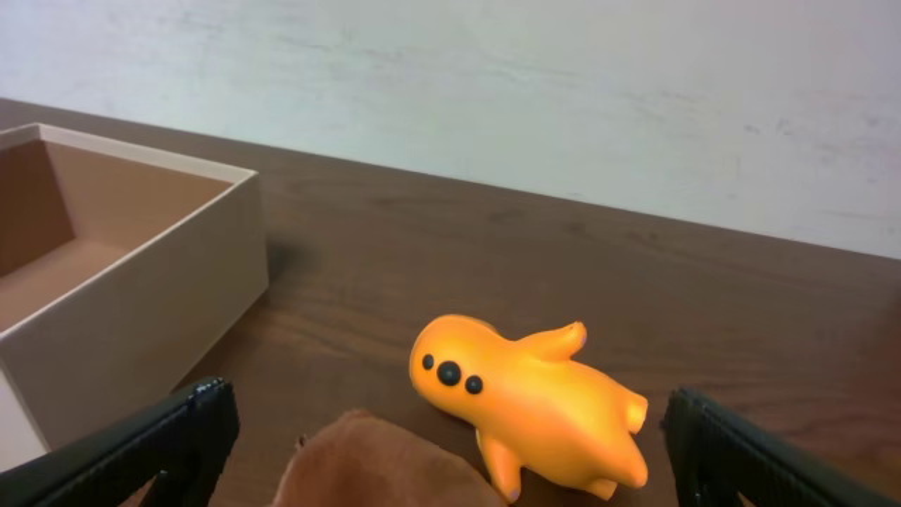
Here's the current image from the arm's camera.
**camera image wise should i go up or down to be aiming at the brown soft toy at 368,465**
down

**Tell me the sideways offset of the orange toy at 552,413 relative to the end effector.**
5.4 centimeters right

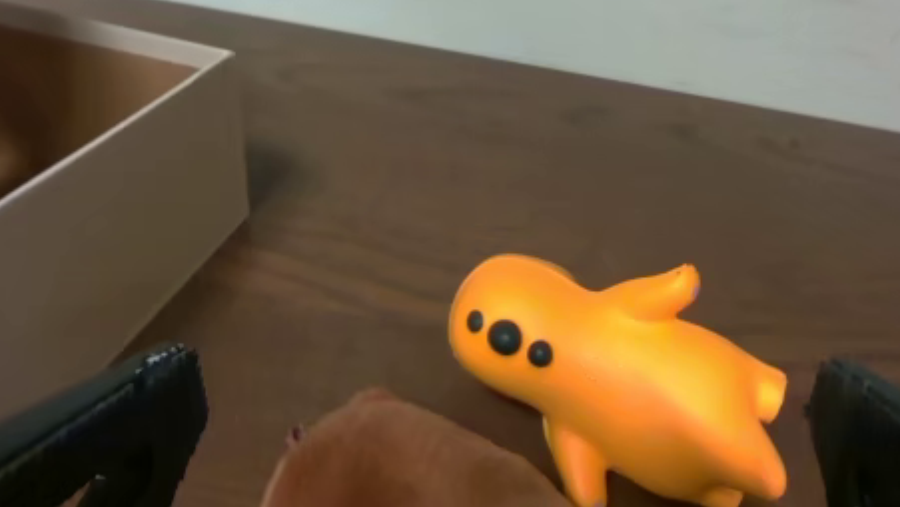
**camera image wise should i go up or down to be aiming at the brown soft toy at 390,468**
down

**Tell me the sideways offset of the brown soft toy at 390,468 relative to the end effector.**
3.3 centimeters left

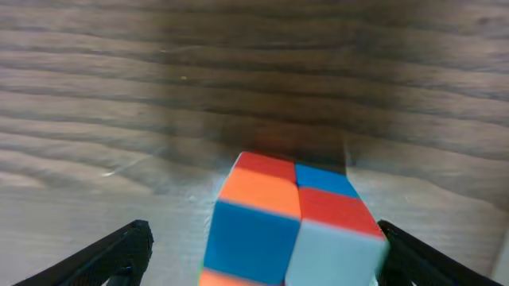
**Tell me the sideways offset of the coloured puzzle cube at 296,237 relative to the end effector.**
1.2 centimeters right

